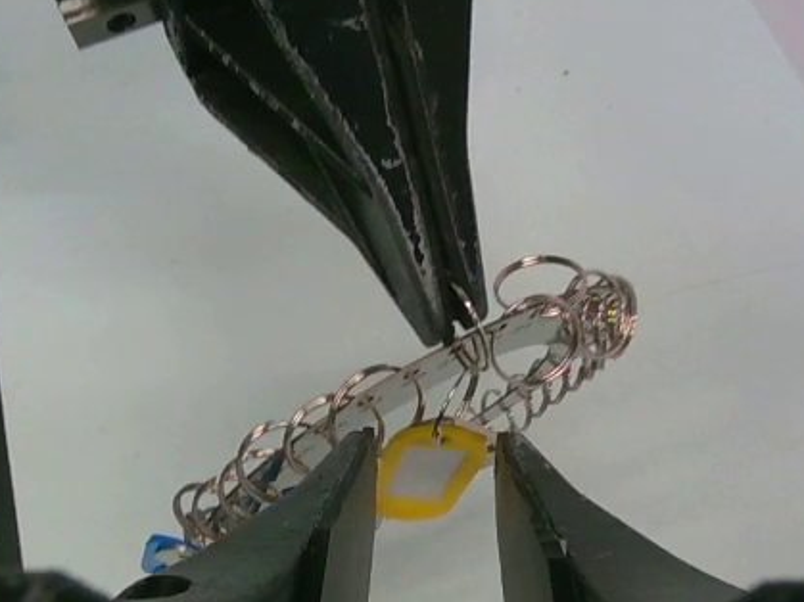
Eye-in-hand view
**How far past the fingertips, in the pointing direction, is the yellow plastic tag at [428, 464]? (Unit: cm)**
around 1.0 centimeters

